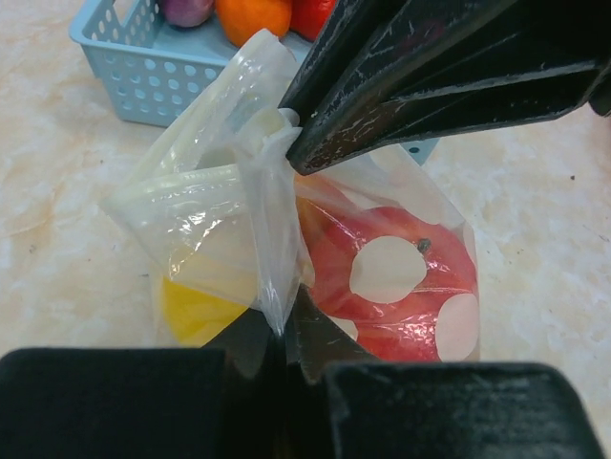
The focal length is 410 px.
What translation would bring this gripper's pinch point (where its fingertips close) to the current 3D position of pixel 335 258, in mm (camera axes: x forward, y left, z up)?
(7, -19, 8)

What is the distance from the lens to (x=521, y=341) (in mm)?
293

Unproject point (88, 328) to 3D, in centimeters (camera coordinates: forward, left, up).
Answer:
(26.0, 14.1, -6.4)

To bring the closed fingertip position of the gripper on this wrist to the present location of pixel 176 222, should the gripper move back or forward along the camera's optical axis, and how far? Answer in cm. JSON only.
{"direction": "back", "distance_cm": 2.0}

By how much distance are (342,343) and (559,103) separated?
88 millimetres

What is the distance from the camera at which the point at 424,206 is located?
173mm

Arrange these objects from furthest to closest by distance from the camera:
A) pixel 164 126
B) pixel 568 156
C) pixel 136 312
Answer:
pixel 568 156
pixel 164 126
pixel 136 312

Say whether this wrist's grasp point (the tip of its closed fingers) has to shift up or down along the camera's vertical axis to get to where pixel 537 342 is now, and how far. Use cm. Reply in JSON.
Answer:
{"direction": "down", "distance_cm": 6.0}

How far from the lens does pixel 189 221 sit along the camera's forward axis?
129 millimetres

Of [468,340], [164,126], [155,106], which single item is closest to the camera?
[468,340]

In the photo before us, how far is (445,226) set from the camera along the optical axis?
174 mm

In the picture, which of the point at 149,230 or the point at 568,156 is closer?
the point at 149,230

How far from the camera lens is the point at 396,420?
31 mm

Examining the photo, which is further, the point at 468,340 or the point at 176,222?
the point at 468,340

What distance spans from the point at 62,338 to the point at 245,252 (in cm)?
19.6

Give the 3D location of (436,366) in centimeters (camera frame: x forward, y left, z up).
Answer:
(3.4, -1.1, -1.1)

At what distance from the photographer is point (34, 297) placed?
26.5 centimetres

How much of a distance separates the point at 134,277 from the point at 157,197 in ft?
0.572

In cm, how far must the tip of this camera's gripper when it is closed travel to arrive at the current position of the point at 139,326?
16.0

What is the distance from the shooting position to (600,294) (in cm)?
32.1

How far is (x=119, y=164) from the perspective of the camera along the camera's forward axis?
327 mm

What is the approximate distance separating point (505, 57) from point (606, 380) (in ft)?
0.934

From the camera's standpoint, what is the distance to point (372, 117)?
4.43 inches

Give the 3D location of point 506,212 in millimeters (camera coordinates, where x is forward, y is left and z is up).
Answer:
(350, -166, 14)

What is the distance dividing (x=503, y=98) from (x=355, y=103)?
4.7 cm

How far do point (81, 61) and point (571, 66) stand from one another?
41.5 centimetres

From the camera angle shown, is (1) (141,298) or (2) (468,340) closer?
(2) (468,340)
